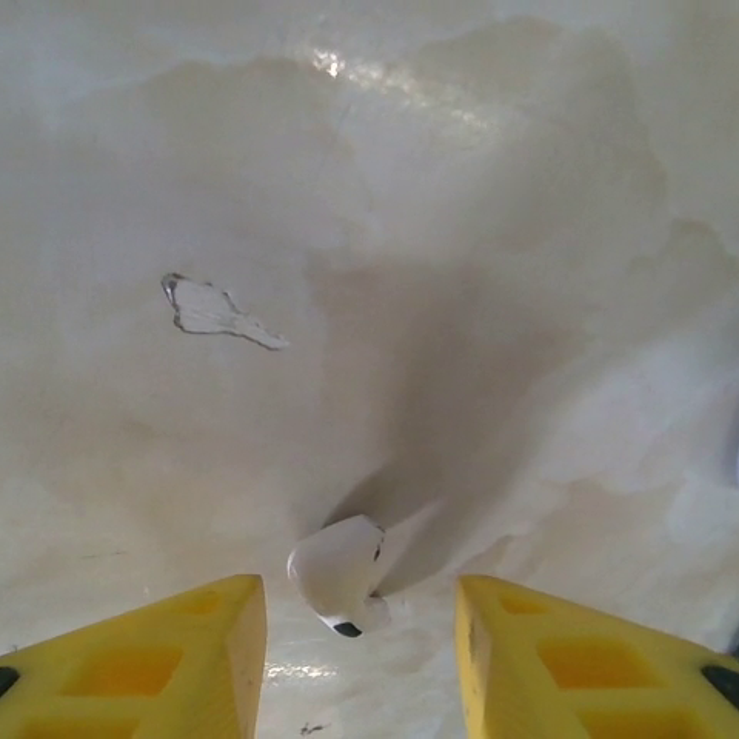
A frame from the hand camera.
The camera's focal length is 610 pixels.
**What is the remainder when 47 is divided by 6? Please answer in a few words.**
The remainder is 5

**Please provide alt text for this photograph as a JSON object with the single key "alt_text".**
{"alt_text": "A small white object with black markings stands on a glossy, marbled pale surface near two yellow gripper fingers."}

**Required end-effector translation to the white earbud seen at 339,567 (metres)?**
0.004 m to the left / 0.003 m up / 0.005 m forward.

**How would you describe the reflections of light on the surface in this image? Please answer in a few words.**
Bright, glossy highlights in places

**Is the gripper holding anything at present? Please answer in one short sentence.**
No, the yellow gripper fingers are open and are not holding anything.

